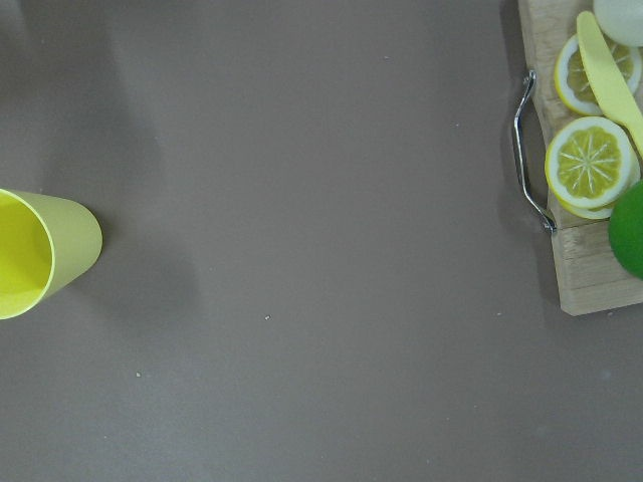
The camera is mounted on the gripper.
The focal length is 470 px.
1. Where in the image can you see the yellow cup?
(x=40, y=251)
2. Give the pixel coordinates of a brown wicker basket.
I can't spot any brown wicker basket.
